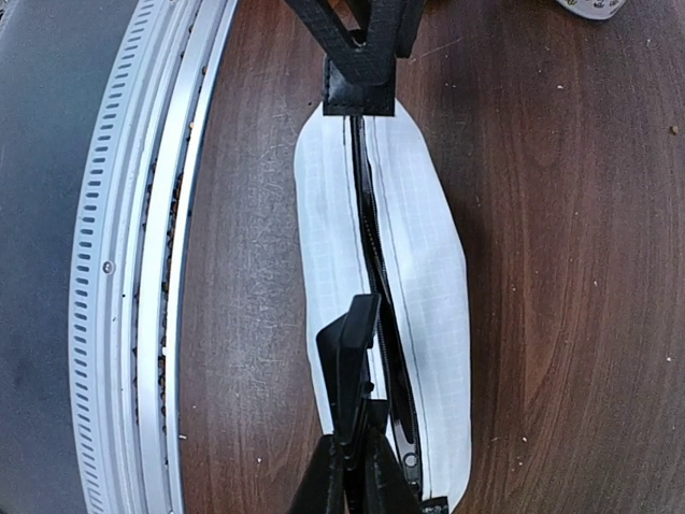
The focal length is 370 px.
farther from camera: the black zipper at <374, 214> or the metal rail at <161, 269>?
The metal rail sits farther back.
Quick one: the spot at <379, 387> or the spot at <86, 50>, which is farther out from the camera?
The spot at <86, 50>, I'd say.
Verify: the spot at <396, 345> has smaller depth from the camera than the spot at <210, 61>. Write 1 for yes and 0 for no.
1
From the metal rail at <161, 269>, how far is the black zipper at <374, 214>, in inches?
Straight line: 7.9 inches.
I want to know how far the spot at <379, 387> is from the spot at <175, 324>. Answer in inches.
My estimate is 7.4 inches.
